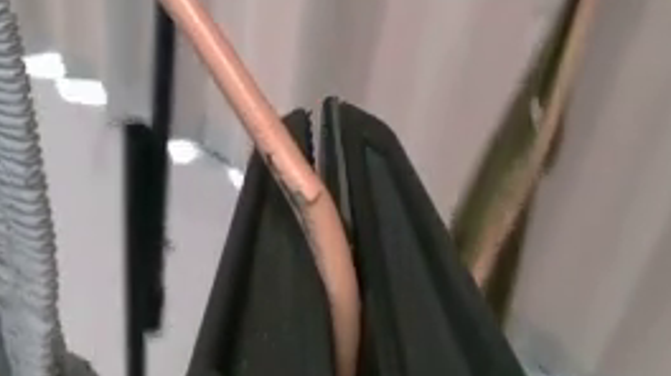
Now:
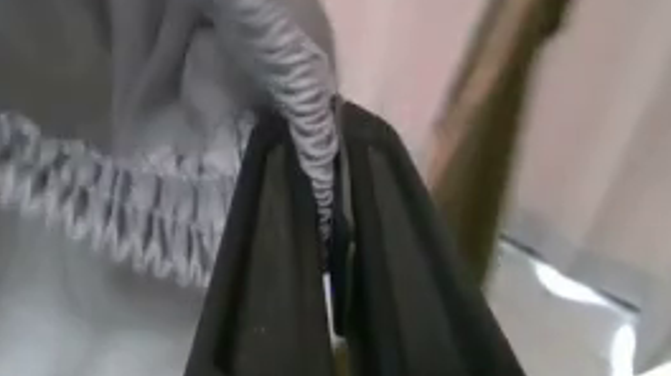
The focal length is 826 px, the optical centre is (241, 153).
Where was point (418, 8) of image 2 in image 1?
[447, 137]
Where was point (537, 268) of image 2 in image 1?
out of view
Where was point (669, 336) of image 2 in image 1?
out of view
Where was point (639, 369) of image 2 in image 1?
out of view
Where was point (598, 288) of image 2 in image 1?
out of view
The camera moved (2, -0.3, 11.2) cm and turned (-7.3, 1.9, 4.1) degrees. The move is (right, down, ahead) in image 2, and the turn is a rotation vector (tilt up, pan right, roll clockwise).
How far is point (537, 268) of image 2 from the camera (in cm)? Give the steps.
In image 1: out of view, so can't triangulate
Depth ≈ 140.6 cm
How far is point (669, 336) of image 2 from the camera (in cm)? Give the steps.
In image 1: out of view, so can't triangulate
Depth ≈ 125.0 cm
